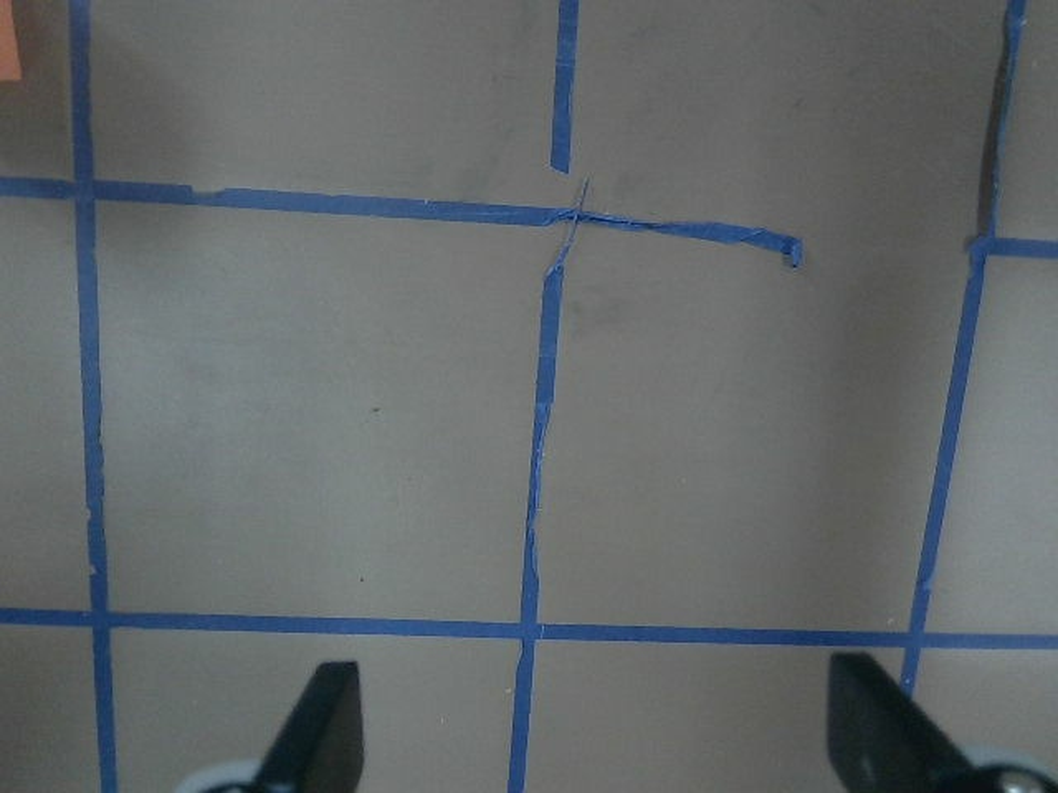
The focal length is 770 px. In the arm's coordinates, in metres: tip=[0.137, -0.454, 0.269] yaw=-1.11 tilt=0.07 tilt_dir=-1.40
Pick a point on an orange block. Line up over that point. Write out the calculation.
Orange block: pixel (9, 45)
Going straight down, the gripper lands at: (526, 443)
Offset right in the image ≈ -0.249 m
Offset up in the image ≈ 0.209 m
Image right, in the arm's axes = (cos(yaw), sin(yaw)) = (cos(-1.11), sin(-1.11)) = (0.445, -0.896)
Image up, in the arm's axes = (-sin(yaw), cos(yaw)) = (0.896, 0.445)
Move = offset right · image right + offset up · image up = -0.249 · (0.445, -0.896) + 0.209 · (0.896, 0.445) = (0.076, 0.316) m
Target = tip + move = (0.137, -0.454) + (0.076, 0.316) = (0.213, -0.138) m
Length of the move = √(0.076² + 0.316²) = 0.325 m
Lined up to begin with (within 0.02 m)? 0.325 ≥ 0.02, so no
